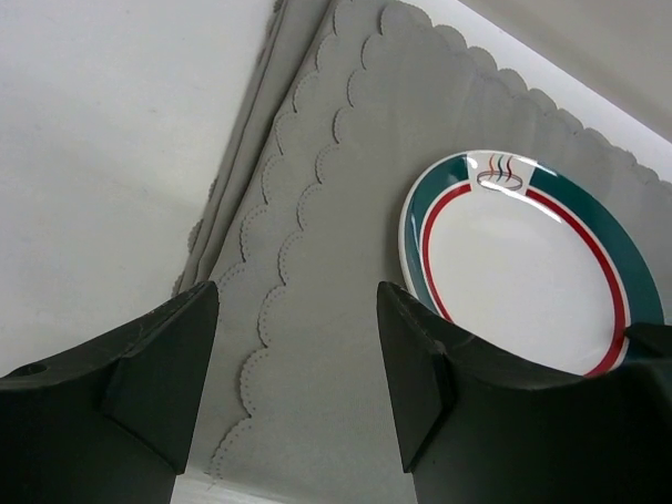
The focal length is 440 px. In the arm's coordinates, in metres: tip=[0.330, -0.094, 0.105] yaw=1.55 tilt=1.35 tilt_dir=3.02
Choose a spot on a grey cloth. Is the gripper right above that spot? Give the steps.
Grey cloth: pixel (301, 13)
Spot straight below the gripper: (242, 340)
Error right in the image: about 0.022 m
Error up in the image: about 0.239 m
Image right, in the arm's axes = (cos(yaw), sin(yaw)) = (cos(1.55), sin(1.55)) = (0.021, 1.000)
Image up, in the arm's axes = (-sin(yaw), cos(yaw)) = (-1.000, 0.021)
Move = error right * image right + error up * image up = 0.022 * (0.021, 1.000) + 0.239 * (-1.000, 0.021) = (-0.239, 0.027) m
Goal = tip + move = (0.330, -0.094) + (-0.239, 0.027) = (0.091, -0.067) m
Distance to move = sqrt((-0.239)^2 + 0.027^2) = 0.241 m
Lined up (within 0.02 m)? 0.241 >= 0.02, so no
